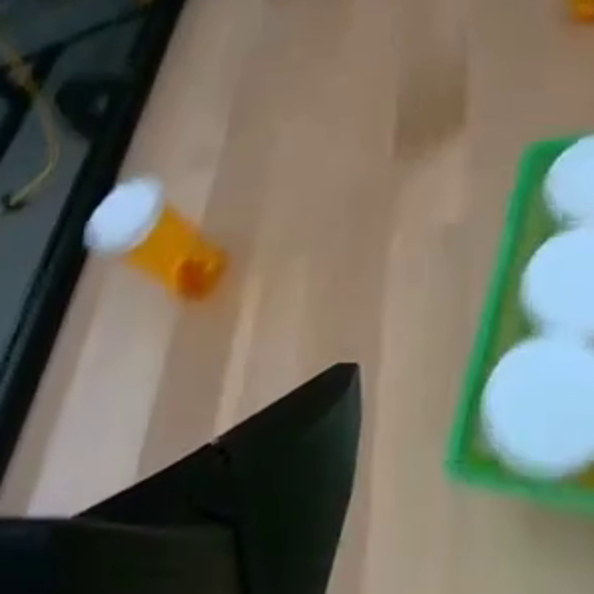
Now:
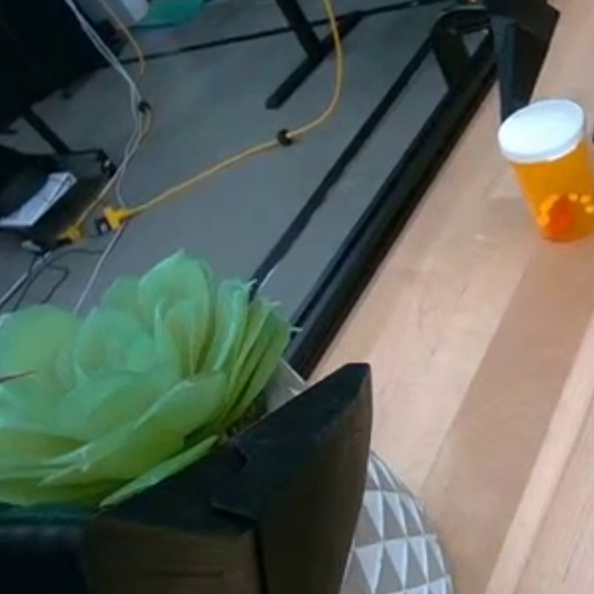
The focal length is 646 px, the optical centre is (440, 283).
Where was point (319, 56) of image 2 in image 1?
[25, 101]
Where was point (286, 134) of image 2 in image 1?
[10, 198]
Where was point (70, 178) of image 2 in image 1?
out of view
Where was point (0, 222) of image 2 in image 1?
out of view
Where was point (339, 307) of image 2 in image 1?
[6, 429]
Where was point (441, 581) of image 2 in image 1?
out of view
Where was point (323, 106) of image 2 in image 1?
[46, 156]
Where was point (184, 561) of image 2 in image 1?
on the gripper
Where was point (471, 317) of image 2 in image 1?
[130, 399]
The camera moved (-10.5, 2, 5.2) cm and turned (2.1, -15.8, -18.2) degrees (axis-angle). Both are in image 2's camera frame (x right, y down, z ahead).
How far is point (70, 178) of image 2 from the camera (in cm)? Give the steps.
Same point in image 1: out of view, so can't triangulate
Estimated depth ≈ 327.4 cm
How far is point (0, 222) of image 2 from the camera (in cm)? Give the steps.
Same point in image 1: out of view, so can't triangulate
Estimated depth ≈ 315.2 cm
